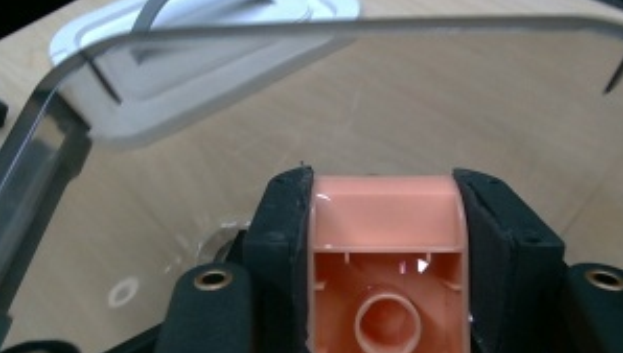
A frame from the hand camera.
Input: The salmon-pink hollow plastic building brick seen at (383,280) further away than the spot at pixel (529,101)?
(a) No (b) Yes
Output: (a)
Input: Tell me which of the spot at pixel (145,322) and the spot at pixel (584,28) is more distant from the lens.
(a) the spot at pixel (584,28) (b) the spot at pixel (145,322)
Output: (b)
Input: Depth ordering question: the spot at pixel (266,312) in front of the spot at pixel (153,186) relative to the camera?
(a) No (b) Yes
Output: (b)
